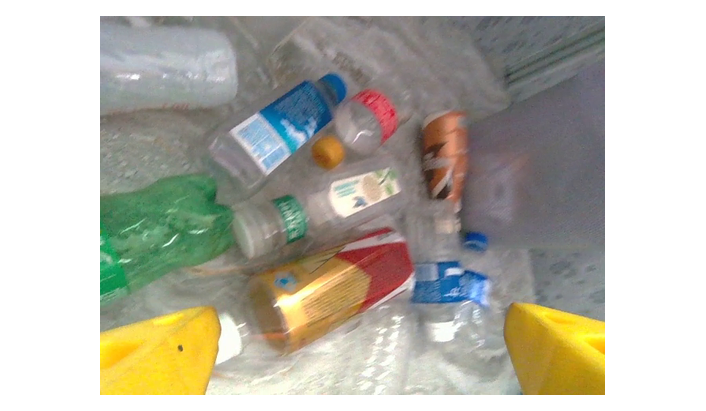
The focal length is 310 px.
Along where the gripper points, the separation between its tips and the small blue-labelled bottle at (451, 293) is 20 cm.
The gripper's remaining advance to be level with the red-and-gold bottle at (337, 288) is 12 cm.
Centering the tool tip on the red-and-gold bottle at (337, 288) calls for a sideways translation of 2 cm left.
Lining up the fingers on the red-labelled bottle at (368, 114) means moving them 1 cm right and 2 cm up.
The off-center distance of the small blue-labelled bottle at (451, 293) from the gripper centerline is 10 cm right.
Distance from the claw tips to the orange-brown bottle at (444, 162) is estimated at 35 cm.
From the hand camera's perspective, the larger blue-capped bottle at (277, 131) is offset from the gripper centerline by 2 cm up.
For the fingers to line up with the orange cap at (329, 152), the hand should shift 3 cm left.
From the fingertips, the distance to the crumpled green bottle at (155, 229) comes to 14 cm.
